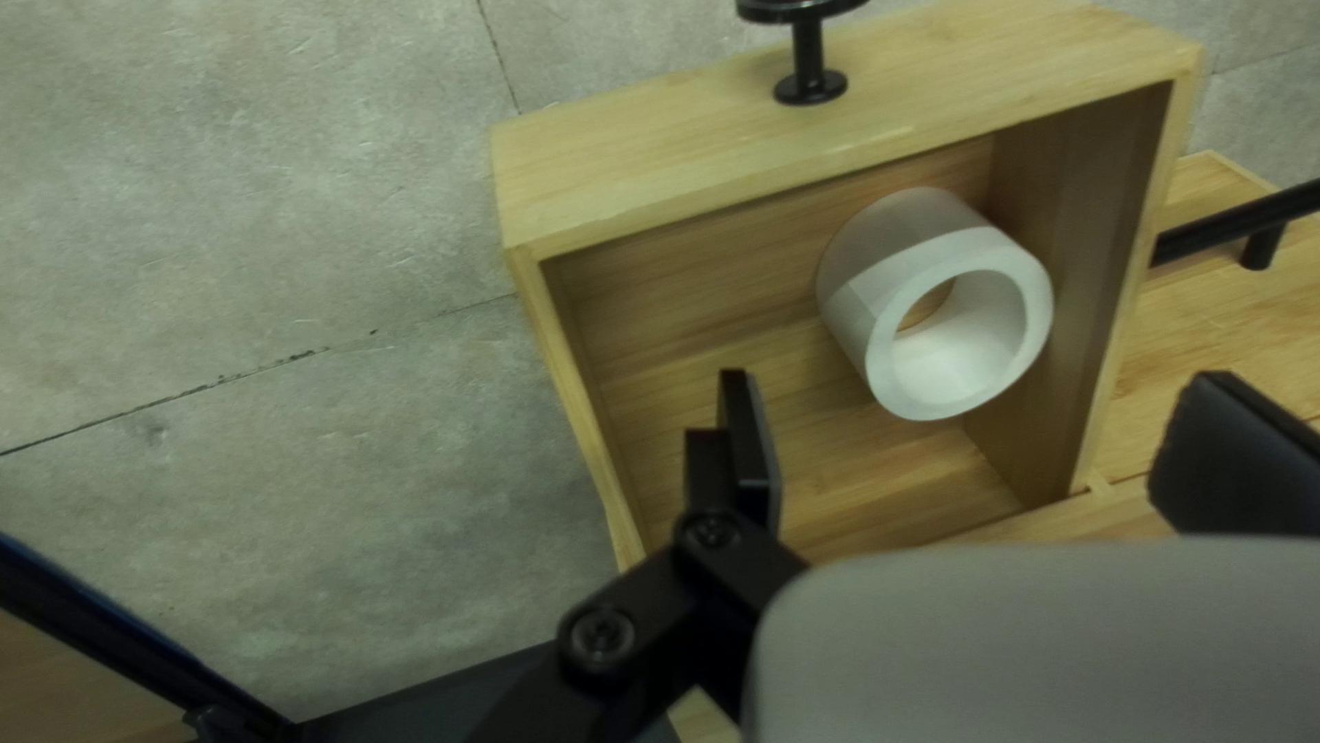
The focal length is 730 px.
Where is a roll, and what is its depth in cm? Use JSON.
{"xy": [918, 241], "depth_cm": 21.6}
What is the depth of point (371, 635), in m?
0.487
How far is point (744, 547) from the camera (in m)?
0.101
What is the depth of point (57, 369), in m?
0.304
